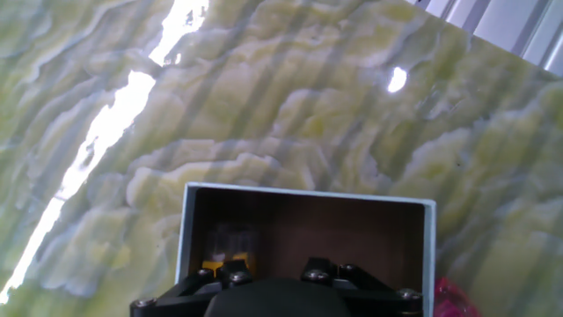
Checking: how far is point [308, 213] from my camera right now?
Roughly 295 mm.
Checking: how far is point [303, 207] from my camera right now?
Roughly 296 mm.
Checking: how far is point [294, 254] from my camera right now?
Roughly 293 mm.
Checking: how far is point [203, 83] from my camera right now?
Roughly 315 mm.
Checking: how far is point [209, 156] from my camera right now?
Roughly 309 mm.
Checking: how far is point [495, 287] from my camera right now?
Roughly 280 mm.
